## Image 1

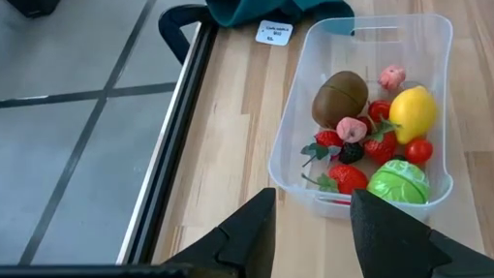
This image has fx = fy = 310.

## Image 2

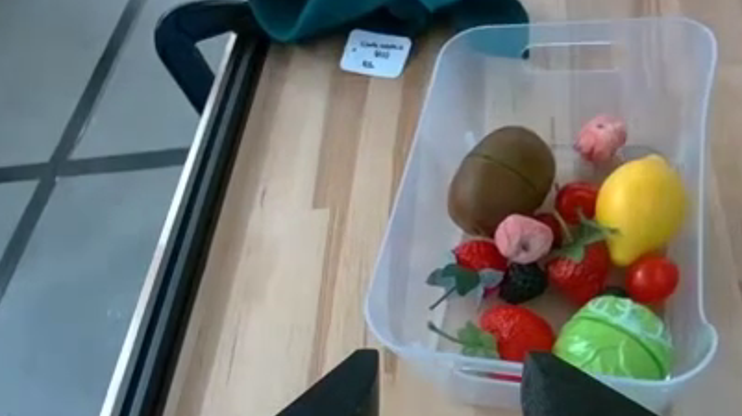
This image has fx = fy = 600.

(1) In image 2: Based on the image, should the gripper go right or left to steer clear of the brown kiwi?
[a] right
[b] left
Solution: b
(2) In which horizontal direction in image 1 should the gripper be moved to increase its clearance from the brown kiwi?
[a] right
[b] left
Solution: b
